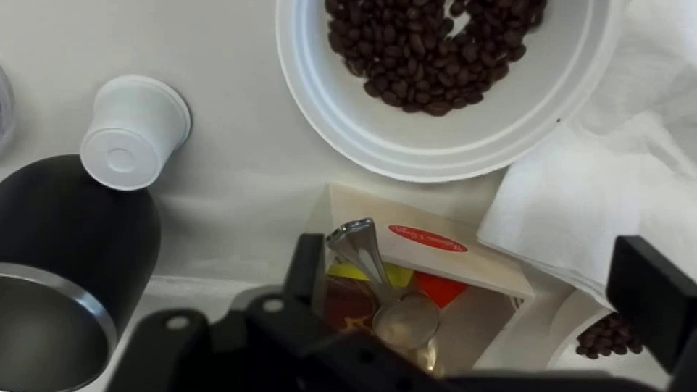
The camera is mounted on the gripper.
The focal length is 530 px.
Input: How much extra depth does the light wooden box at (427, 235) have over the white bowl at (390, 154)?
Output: The light wooden box at (427, 235) is farther from the camera than the white bowl at (390, 154) by 54 millimeters.
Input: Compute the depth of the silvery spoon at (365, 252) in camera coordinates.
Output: Measured from the camera, the silvery spoon at (365, 252) is 282 millimeters away.
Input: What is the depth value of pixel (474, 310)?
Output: From where the picture was taken, pixel (474, 310) is about 365 millimeters away.
